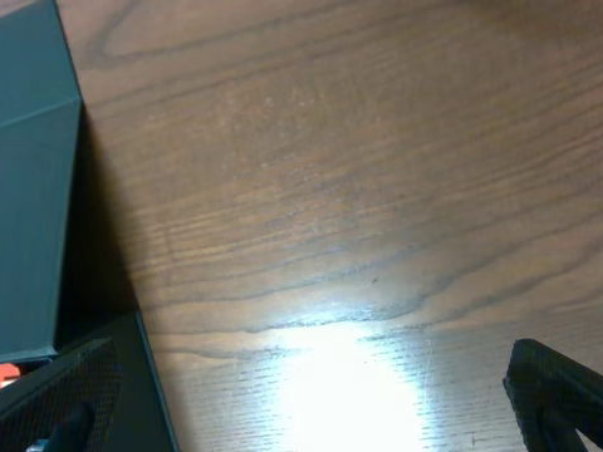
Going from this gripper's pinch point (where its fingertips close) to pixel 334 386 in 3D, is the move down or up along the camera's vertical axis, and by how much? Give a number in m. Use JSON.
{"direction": "down", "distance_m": 0.079}

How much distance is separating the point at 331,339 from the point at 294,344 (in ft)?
0.089

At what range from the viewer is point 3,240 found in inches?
11.21

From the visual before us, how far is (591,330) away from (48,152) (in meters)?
0.382

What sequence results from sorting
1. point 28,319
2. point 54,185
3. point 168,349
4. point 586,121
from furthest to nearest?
point 168,349, point 54,185, point 28,319, point 586,121

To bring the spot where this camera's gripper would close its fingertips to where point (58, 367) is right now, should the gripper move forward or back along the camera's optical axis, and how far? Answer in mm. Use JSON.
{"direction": "back", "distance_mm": 18}

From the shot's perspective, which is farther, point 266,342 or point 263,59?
point 266,342

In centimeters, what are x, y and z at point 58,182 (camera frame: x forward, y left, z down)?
(28.4, 16.8, -3.0)

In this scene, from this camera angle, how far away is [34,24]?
0.303 meters

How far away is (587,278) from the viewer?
23.9cm

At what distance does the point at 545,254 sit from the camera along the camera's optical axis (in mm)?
243

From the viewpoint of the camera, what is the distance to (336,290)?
10.94 inches

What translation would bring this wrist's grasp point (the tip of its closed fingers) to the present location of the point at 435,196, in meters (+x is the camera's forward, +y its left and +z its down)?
(0.159, -0.082, -0.053)

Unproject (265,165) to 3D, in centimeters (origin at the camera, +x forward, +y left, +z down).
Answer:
(27.7, 2.4, -4.1)

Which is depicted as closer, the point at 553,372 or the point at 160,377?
the point at 553,372

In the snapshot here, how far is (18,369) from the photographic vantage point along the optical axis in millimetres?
339

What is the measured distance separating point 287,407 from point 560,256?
211mm

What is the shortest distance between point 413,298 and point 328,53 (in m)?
0.167

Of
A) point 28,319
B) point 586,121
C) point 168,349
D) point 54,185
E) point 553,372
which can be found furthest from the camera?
point 168,349

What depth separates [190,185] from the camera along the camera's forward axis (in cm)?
29.3

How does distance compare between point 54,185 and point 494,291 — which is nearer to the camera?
point 494,291

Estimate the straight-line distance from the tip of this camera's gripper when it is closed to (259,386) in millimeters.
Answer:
226

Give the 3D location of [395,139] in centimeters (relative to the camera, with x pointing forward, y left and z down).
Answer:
(25.4, -5.9, -5.4)

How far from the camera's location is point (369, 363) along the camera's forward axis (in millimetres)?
280

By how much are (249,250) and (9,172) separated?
0.190 metres

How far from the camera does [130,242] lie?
311 mm

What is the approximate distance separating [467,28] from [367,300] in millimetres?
179
